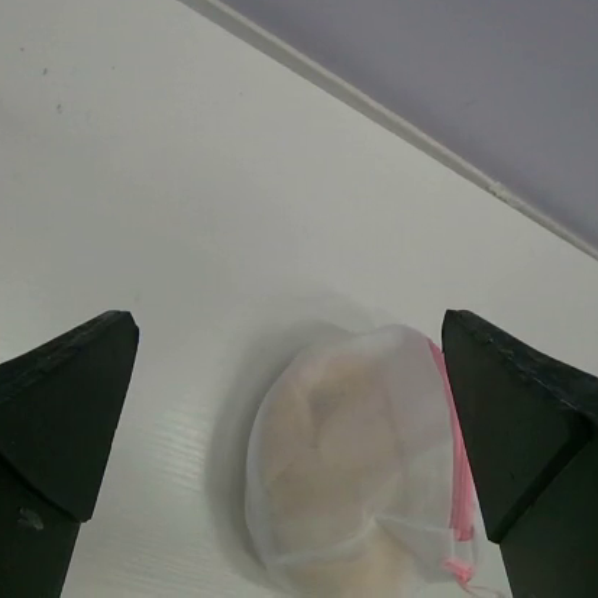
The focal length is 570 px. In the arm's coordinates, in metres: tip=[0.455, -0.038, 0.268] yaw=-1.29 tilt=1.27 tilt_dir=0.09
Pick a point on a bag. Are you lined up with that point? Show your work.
Bag: pixel (329, 524)
Spot straight below the gripper: (100, 398)
Error right in the picture ≈ 0.153 m
Error up in the picture ≈ -0.082 m
Picture right, in the arm's axes = (cos(yaw), sin(yaw)) = (cos(-1.29), sin(-1.29)) = (0.277, -0.961)
Picture up, in the arm's axes = (-sin(yaw), cos(yaw)) = (0.961, 0.277)
Move = error right × picture right + error up × picture up = 0.153 × (0.277, -0.961) + (-0.082) × (0.961, 0.277) = (-0.036, -0.170) m
Target = tip + move = (0.455, -0.038) + (-0.036, -0.170) = (0.419, -0.208) m
Length of the move = √((-0.036)² + (-0.170)²) = 0.174 m
Lined up (within 0.02 m)? 0.174 ≥ 0.02, so no
